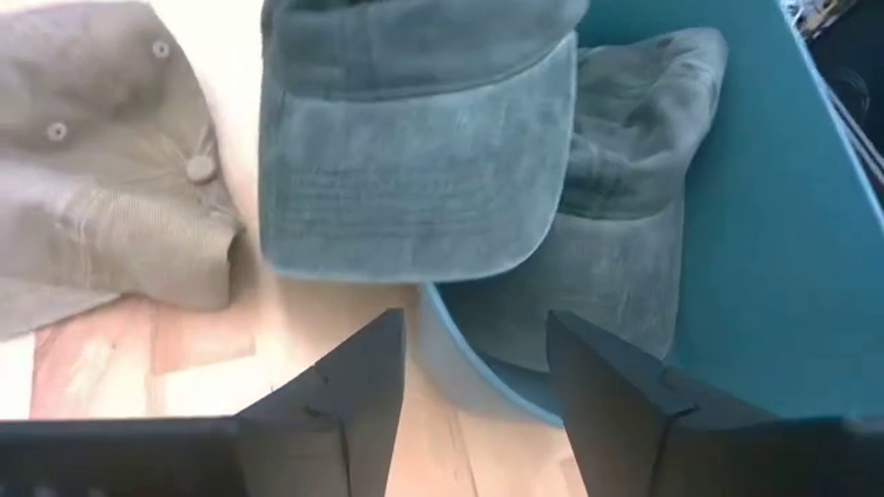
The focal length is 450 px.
After a 90-degree counterclockwise rotation of the image, is the brim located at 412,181 positioned below or above the beige hat?
A. below
B. above
=> B
If a robot that mixes up left and right were told to grab the one on the left in this view, which of the cap located at 419,87 or the beige hat would it grab?
A. the cap
B. the beige hat
=> A
